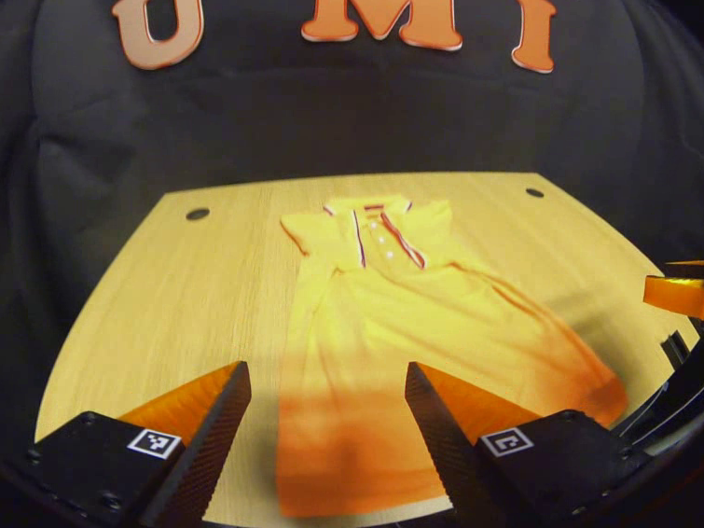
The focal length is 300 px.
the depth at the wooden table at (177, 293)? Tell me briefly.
The distance from the camera to the wooden table at (177, 293) is 39.6 centimeters.
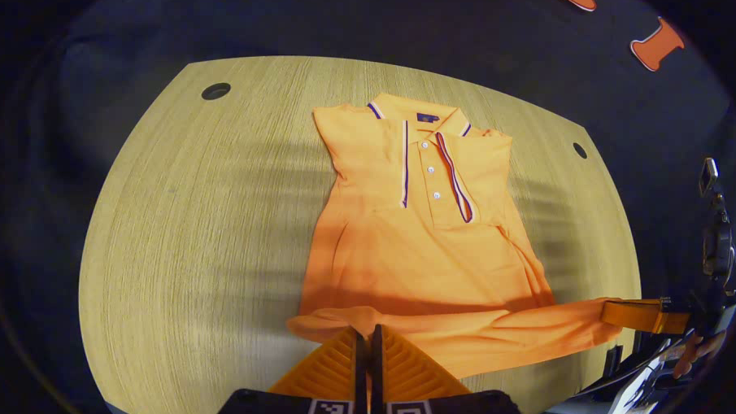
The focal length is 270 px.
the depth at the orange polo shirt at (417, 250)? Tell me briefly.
The distance from the camera to the orange polo shirt at (417, 250) is 30.3 centimeters.
